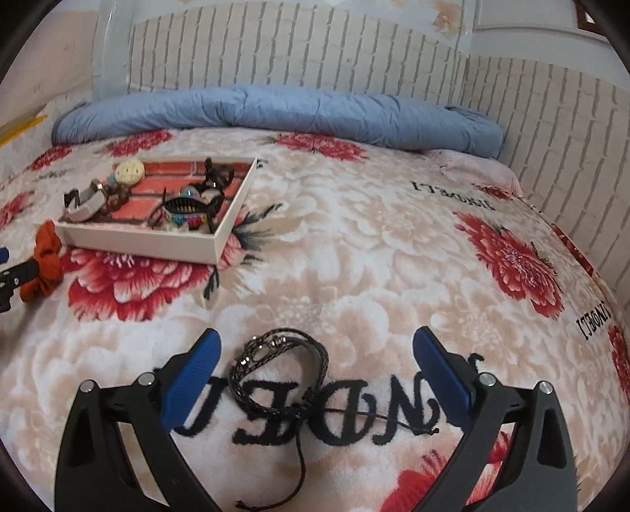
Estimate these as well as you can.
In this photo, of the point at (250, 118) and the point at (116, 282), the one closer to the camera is the point at (116, 282).
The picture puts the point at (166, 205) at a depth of 9.0 in.
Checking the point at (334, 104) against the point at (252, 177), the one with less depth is the point at (252, 177).
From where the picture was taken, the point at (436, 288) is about 9.5 in away.
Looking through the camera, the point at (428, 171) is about 25.1 in away.
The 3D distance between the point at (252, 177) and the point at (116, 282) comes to 10.0 in.
